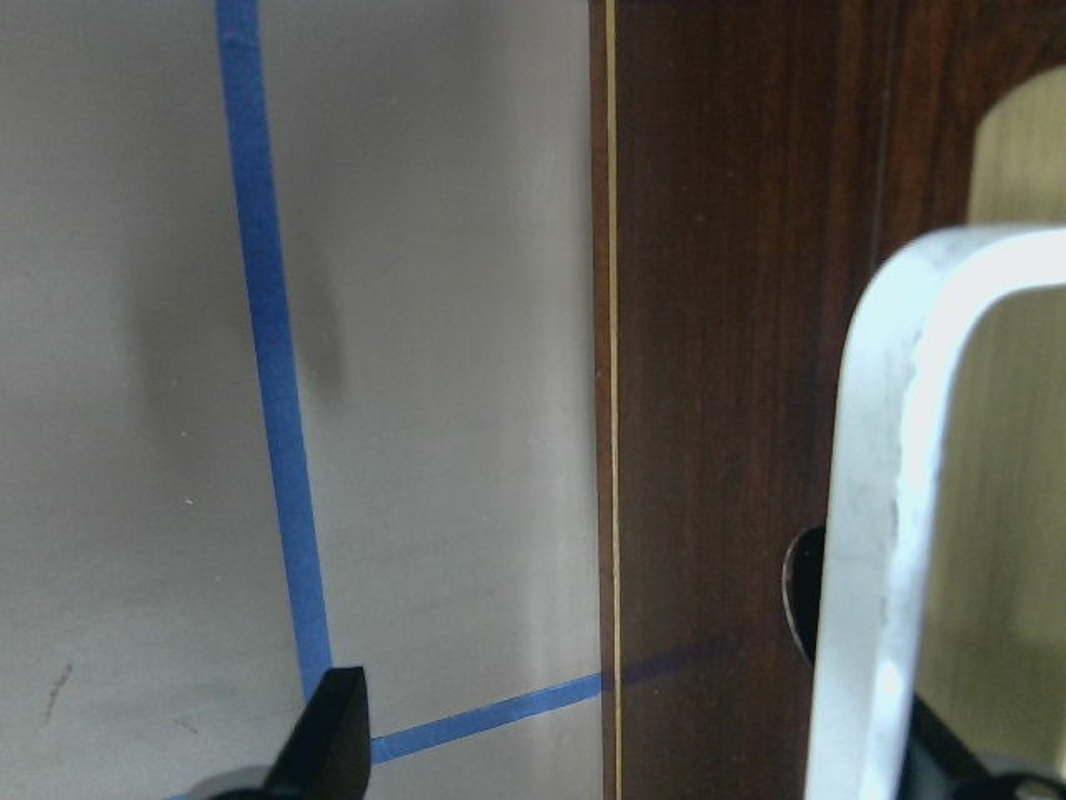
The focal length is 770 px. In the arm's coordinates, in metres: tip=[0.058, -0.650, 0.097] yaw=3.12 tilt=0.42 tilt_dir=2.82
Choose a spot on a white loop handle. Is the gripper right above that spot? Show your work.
White loop handle: pixel (893, 499)
Going straight down, the gripper lands at: (454, 514)
Error right in the image ≈ 0.025 m
Error up in the image ≈ 0.053 m
Image right, in the arm's axes = (cos(yaw), sin(yaw)) = (cos(3.12), sin(3.12)) = (-1.000, 0.022)
Image up, in the arm's axes = (-sin(yaw), cos(yaw)) = (-0.022, -1.000)
Move = error right * image right + error up * image up = 0.025 * (-1.000, 0.022) + 0.053 * (-0.022, -1.000) = (-0.026, -0.052) m
Goal = tip + move = (0.058, -0.650) + (-0.026, -0.052) = (0.032, -0.702) m
Length of the move = sqrt((-0.026)^2 + (-0.052)^2) = 0.058 m
Lined up (within 0.02 m)? 0.058 >= 0.02, so no
